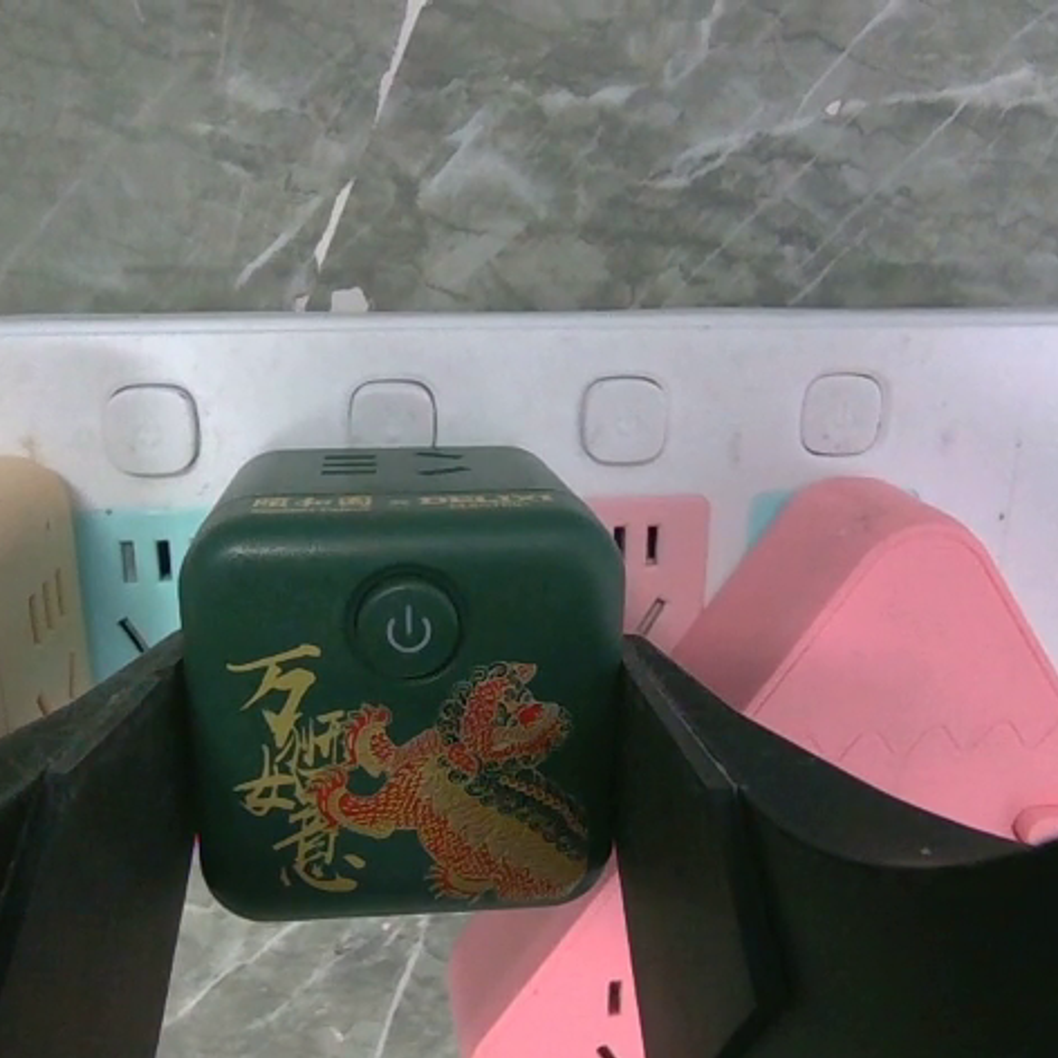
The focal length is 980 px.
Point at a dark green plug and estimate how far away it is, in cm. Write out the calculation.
Position in the image: (397, 583)
Opposite edges: (188, 687), (616, 678)
Size in the image = √((616 - 188)² + (687 - 678)²) = 428 px
Physical size ≈ 5.4 cm
Distance = focal length · physical size / size in the image = 980 · 5.4 / 428 = 12.4 cm
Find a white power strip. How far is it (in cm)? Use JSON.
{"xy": [729, 404], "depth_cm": 17.8}
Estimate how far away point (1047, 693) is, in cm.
16.5
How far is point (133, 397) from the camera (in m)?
0.167
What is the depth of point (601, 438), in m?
0.177
